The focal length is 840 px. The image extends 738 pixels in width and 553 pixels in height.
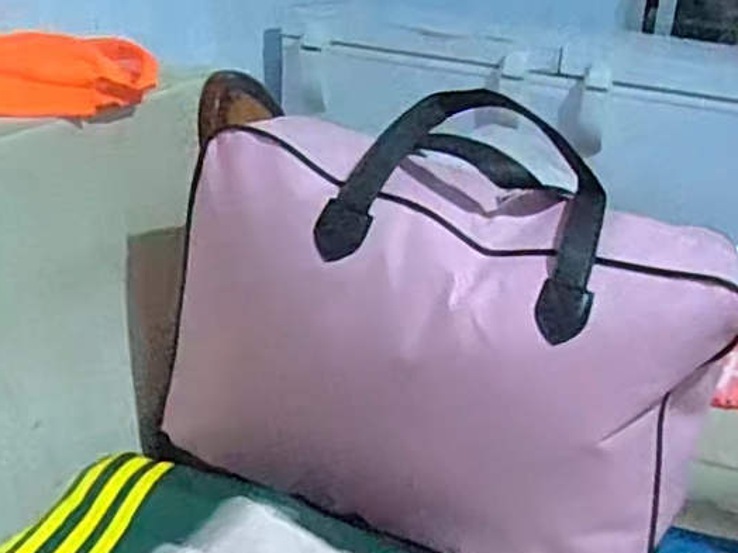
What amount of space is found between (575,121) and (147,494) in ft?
3.261

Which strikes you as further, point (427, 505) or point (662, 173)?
point (662, 173)

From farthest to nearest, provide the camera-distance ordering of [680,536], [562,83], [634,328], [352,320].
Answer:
[562,83], [680,536], [352,320], [634,328]

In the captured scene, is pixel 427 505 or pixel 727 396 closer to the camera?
pixel 427 505

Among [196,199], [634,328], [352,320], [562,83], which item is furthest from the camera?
[562,83]

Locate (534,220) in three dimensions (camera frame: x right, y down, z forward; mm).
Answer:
(143, -49, 712)

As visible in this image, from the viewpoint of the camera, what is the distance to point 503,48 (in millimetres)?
1405

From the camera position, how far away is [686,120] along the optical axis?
1340 millimetres

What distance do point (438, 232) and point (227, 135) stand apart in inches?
7.90

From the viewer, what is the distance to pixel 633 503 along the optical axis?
0.674m

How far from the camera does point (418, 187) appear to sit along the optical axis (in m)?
0.730

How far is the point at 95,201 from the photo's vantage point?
2.631 ft

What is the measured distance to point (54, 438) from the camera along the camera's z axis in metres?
0.738

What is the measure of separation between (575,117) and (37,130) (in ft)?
3.006

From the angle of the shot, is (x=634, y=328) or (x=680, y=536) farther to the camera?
(x=680, y=536)

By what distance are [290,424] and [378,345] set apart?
4.00 inches

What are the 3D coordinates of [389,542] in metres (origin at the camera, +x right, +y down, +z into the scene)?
(0.018, 0.225, 0.706)

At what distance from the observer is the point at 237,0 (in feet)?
4.610

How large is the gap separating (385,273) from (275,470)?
0.192 m

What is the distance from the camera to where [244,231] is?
728mm

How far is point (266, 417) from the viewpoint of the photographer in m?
0.716

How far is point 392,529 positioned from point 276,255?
249 mm

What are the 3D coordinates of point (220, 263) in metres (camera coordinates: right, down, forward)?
(-0.125, -0.010, 0.742)
